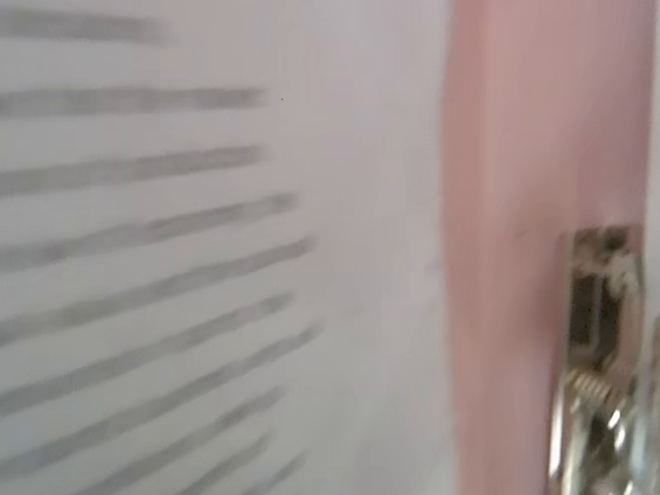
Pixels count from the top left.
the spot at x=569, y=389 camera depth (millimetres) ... 128
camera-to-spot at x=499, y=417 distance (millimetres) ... 128
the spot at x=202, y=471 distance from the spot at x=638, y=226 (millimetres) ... 92
